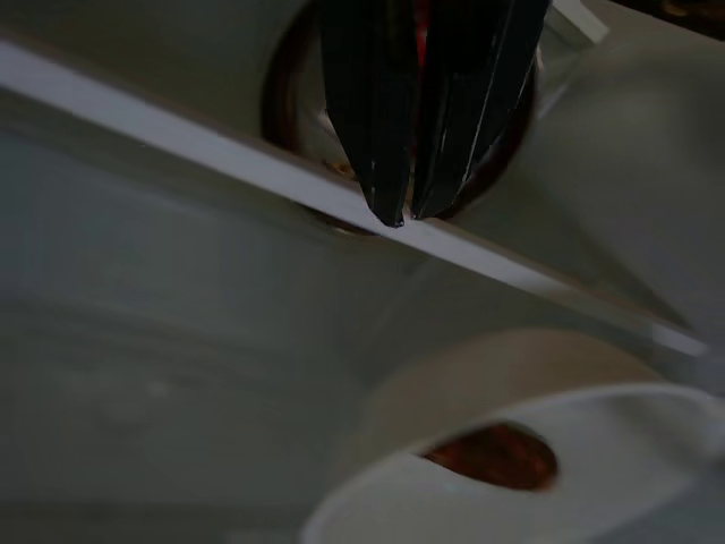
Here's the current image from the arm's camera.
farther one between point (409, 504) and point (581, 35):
Point (581, 35).
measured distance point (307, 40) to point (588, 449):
25.0cm.
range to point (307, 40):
24.6cm.
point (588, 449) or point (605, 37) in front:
Point (588, 449).
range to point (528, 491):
21.0cm.
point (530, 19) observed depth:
6.3cm.
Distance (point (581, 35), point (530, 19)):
28.1cm.
